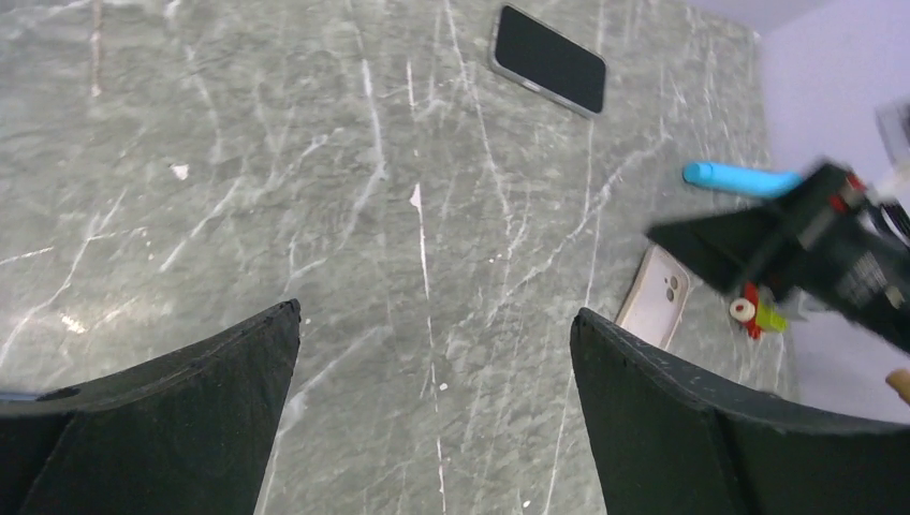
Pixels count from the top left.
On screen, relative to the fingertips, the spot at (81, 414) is lower.
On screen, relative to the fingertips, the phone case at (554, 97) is higher.
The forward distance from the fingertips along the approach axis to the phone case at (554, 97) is 0.357 metres.
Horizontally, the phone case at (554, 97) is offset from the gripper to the right.
